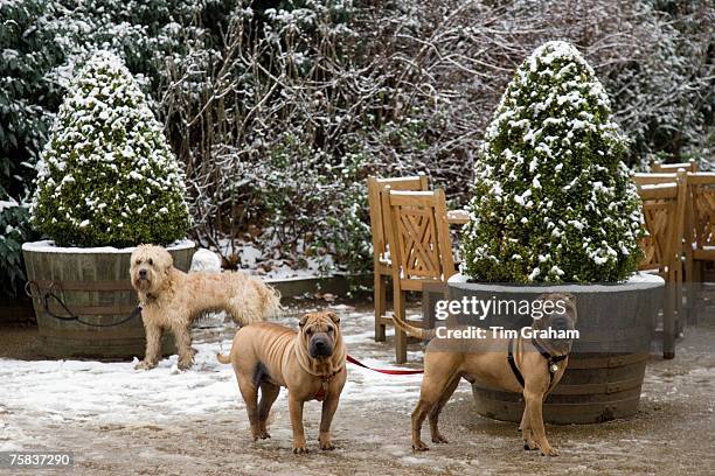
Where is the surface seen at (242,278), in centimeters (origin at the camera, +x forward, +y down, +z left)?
(834, 29, 82)

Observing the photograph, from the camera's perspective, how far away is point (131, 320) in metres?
8.63

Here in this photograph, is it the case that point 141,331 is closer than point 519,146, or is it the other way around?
point 519,146

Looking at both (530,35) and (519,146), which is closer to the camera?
(519,146)

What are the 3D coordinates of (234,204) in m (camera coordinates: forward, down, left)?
(12.05, -0.34, 1.26)

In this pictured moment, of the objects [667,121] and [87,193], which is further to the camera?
[667,121]

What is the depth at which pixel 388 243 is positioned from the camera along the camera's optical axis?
8672 millimetres

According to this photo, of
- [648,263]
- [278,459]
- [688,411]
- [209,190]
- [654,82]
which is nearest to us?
[278,459]

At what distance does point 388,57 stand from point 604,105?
6401mm

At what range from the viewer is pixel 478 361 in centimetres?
565

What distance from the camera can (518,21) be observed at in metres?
13.2

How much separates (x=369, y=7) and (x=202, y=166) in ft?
9.42

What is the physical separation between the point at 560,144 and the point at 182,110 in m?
6.20

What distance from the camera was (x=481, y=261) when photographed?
248 inches

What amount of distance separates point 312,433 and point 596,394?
1.50m

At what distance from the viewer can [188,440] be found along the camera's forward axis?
600cm

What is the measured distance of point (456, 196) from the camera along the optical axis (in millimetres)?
12609

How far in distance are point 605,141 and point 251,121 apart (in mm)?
6910

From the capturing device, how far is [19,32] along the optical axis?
34.6ft

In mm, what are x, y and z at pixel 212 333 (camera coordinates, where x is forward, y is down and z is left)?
(9836, 798, 1218)

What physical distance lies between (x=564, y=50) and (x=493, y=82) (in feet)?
21.7

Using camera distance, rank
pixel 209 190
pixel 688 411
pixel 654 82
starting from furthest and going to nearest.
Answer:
pixel 654 82 → pixel 209 190 → pixel 688 411

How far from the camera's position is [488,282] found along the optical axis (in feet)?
20.6
